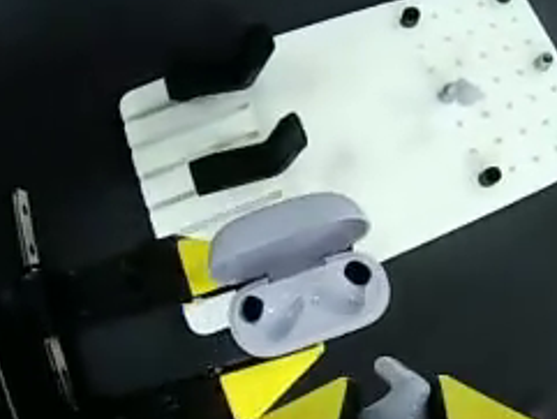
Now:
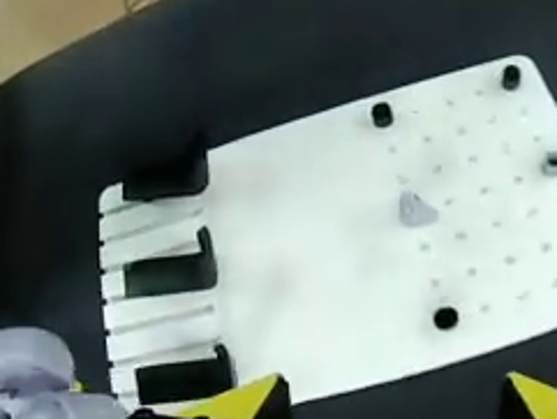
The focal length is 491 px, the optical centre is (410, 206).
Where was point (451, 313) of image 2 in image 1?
[496, 171]
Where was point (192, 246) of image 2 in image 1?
[252, 137]
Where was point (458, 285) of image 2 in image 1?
[490, 152]
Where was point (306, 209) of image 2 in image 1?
[355, 95]
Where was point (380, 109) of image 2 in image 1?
[410, 12]
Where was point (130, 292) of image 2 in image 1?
[200, 189]
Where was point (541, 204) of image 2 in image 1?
[538, 91]
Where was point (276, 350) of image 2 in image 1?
hidden
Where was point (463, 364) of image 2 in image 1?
[502, 211]
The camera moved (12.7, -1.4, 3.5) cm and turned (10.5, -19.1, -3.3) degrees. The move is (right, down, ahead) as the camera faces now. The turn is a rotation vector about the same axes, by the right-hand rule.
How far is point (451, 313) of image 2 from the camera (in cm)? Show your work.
Match in image 1: (496, 171)
Lens distortion: small
With the camera's turn undone = (496, 171) rotated by (-10.5, 19.1, 3.3) degrees = (683, 274)
Disparity in x = 683 - 451 = 232 px
Pixels from centre = 683 - 410 = 273 px
Depth = (focal length × move right - pixels from centre × move ahead) / disparity = (491 × 12.7 - 273 × 3.5) / 232 = (6235.7 - 955.5) / 232 = 5280.2 / 232 = 22.8 cm
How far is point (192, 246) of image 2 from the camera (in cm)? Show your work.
Match in image 1: (252, 137)
Lens distortion: too large to triangulate
Estimated depth ≈ 26.4 cm
